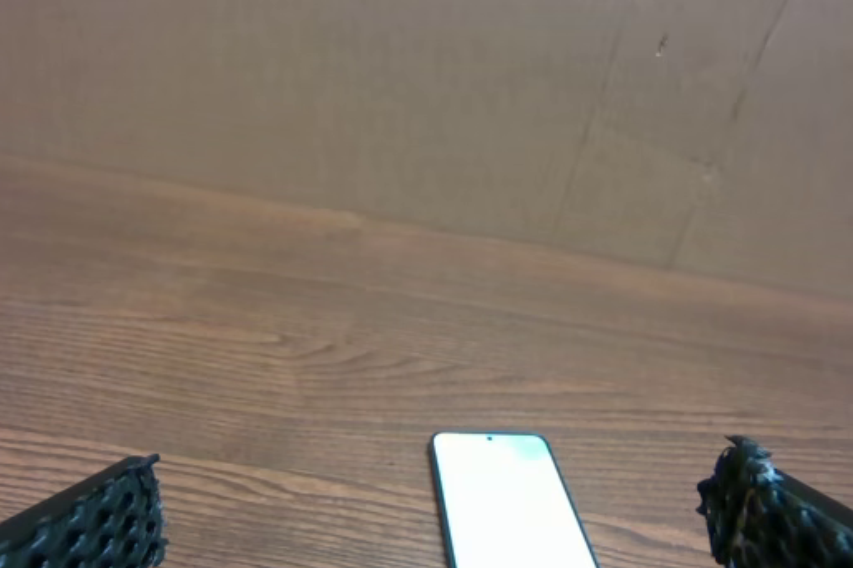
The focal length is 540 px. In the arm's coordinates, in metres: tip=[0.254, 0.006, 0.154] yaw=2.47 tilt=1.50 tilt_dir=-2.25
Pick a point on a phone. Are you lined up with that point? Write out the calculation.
Phone: pixel (515, 540)
Going straight down, the gripper lands: below the picture
Offset right in the picture ~ 0.080 m
Offset up in the picture ~ 0.108 m
Picture right, in the arm's axes = (cos(yaw), sin(yaw)) = (cos(2.47), sin(2.47)) = (-0.783, 0.622)
Picture up, in the arm's axes = (-sin(yaw), cos(yaw)) = (-0.622, -0.783)
Move = offset right * picture right + offset up * picture up = 0.080 * (-0.783, 0.622) + 0.108 * (-0.622, -0.783) = (-0.130, -0.035) m
Goal = tip + move = (0.254, 0.006) + (-0.130, -0.035) = (0.124, -0.029) m
Length of the move = sqrt((-0.130)**2 + (-0.035)**2) = 0.135 m
Lined up (within 0.02 m)? 0.135 >= 0.02, so no
